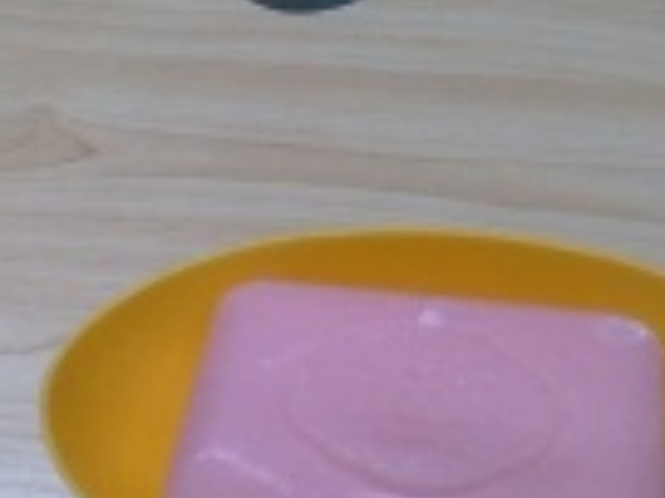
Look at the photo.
Depth to the yellow soap dish near [120, 411], please. Measure in m. Number only.
0.185
How far away from the viewer does point [549, 426] sit (m)? Number only.
0.169
What is the distance between the camera and point [219, 17] (m)? Number only.
0.331
Can you measure the yellow soap dish near [120, 411] to point [2, 298] (m)? Number only.
0.092
Point [179, 465] and point [657, 229]: which one is nearer to the camera?
point [179, 465]
